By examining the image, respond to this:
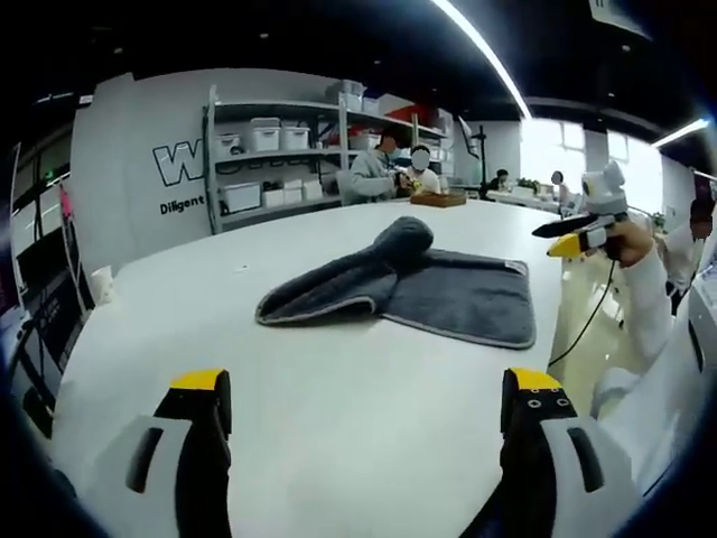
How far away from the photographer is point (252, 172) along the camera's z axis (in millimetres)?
2428

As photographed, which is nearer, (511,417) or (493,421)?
(511,417)

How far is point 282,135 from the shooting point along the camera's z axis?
1994 mm

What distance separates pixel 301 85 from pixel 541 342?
3604 millimetres

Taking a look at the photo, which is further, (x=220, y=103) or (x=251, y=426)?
(x=220, y=103)

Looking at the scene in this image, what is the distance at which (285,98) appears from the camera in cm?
237.6

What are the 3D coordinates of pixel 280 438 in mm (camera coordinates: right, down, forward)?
(-68, 141, 151)

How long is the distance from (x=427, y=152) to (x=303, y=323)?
8.436 feet

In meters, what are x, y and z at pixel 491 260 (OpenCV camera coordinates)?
(0.268, -0.018, 0.443)

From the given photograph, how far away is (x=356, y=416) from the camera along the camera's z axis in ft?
0.581

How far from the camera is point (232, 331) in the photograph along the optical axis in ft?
0.960

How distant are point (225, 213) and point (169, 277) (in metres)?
1.895

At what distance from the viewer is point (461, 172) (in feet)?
16.667

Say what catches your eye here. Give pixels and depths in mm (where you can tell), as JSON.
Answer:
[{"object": "white table", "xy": [314, 404], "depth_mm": 190}, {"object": "dark grey towel", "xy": [448, 293], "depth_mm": 353}, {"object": "cable", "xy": [588, 323]}, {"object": "wooden box", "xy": [439, 198], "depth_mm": 1347}]

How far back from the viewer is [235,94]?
1930mm

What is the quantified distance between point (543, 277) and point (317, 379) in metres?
0.477

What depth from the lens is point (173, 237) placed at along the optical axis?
1932 mm

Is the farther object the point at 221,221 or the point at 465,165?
the point at 465,165
